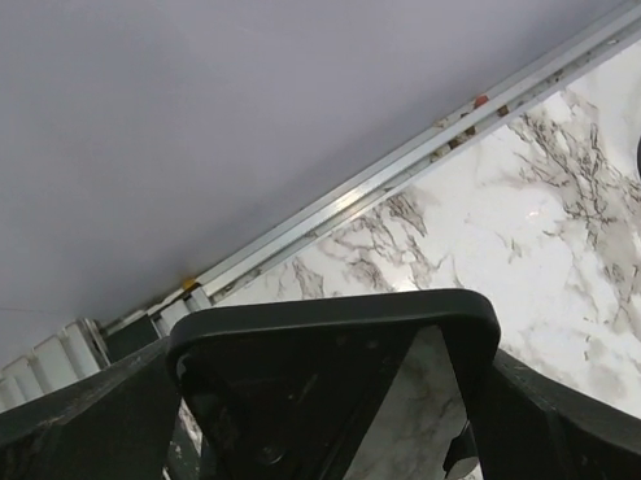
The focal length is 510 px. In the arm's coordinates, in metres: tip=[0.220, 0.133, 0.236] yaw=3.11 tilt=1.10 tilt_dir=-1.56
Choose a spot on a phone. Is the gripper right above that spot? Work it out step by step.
Phone: pixel (325, 402)
Going straight down, the gripper lands at: (322, 350)
Error right in the image ≈ 0.004 m
Error up in the image ≈ -0.015 m
Image right, in the arm's axes = (cos(yaw), sin(yaw)) = (cos(3.11), sin(3.11)) = (-1.000, 0.032)
Image up, in the arm's axes = (-sin(yaw), cos(yaw)) = (-0.032, -1.000)
Move = error right × image right + error up × image up = 0.004 × (-1.000, 0.032) + (-0.015) × (-0.032, -1.000) = (-0.004, 0.015) m
Goal = tip + move = (0.220, 0.133) + (-0.004, 0.015) = (0.216, 0.148) m
Length of the move = √((-0.004)² + 0.015²) = 0.016 m
Lined up (within 0.02 m)? 0.016 < 0.02, so yes
